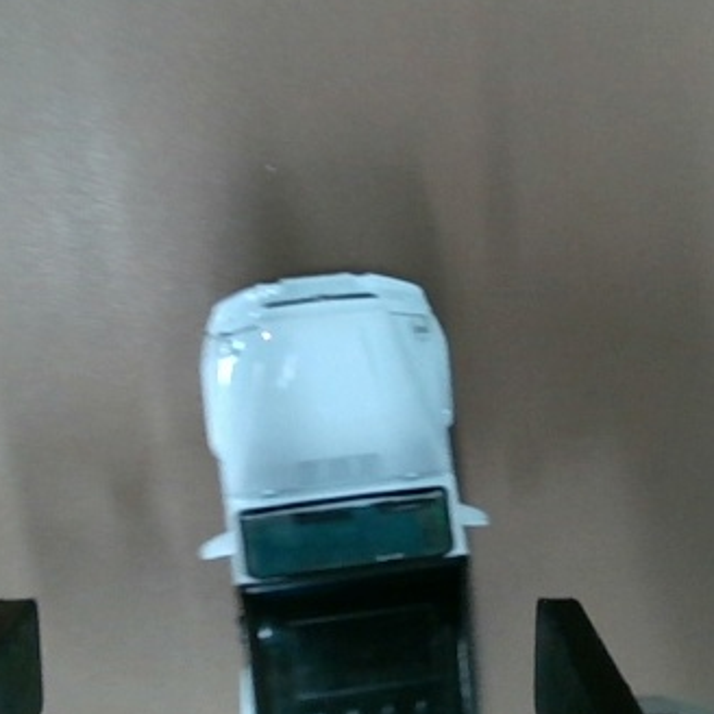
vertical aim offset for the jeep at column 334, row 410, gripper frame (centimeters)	up by 4
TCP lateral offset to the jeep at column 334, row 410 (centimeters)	right by 1
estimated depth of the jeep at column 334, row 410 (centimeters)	17
